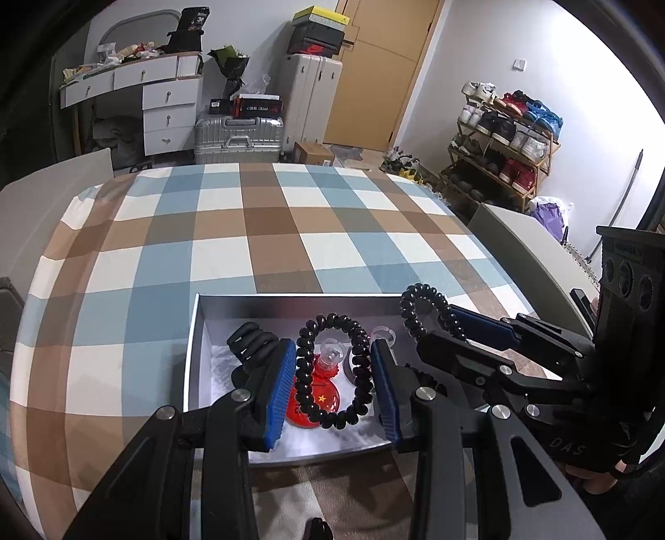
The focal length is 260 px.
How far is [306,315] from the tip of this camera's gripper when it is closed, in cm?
4.8

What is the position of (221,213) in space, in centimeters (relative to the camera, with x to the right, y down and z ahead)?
(-14.3, -9.0, 29.6)

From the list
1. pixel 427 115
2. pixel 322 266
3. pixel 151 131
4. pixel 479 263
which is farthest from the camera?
pixel 427 115

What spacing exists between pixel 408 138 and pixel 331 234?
2.270 metres

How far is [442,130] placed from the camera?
1687 millimetres

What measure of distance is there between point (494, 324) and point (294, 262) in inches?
7.83

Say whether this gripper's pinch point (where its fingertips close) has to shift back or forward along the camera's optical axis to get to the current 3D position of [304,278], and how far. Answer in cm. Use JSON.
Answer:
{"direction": "forward", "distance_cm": 12.5}

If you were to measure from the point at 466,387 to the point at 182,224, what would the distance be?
1.086ft

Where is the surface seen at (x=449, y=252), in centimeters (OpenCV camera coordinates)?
(18.0, -4.8, 36.5)

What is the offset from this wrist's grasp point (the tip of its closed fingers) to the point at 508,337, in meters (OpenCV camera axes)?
(0.112, 0.000, 0.002)

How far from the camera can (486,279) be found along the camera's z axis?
0.343 metres

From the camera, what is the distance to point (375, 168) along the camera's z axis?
1.795m

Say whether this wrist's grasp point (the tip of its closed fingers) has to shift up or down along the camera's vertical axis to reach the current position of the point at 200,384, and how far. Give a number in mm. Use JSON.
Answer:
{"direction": "down", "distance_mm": 23}

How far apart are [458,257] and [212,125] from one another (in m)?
1.242

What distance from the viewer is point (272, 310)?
161 millimetres

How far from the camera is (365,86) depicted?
5.406ft

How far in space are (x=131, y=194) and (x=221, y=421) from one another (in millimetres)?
391

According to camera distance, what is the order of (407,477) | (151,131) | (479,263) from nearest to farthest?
(407,477), (479,263), (151,131)

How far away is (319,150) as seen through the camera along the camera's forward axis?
4.344 feet

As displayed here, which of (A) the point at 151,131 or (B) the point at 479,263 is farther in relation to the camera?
(A) the point at 151,131

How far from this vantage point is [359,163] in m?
1.789

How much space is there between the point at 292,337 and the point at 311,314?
27 mm

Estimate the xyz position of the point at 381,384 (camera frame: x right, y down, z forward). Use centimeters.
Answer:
(1.8, 3.8, 9.1)

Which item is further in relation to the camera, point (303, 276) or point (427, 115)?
point (427, 115)

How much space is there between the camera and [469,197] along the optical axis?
1341mm

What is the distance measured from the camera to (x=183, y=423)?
6.3 cm

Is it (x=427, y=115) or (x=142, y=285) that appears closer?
(x=142, y=285)
